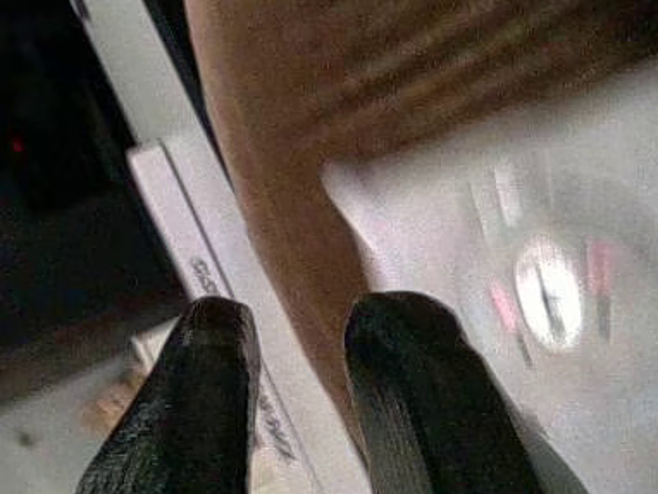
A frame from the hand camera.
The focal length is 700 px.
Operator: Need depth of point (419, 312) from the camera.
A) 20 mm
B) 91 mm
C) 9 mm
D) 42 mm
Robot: B
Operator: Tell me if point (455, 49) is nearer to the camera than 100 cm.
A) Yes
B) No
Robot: A
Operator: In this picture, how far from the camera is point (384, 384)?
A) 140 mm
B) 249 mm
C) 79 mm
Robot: C
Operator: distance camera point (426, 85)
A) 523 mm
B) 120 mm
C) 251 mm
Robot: A
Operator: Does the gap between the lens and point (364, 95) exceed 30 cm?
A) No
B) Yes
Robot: B
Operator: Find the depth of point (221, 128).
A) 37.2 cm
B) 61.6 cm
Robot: B
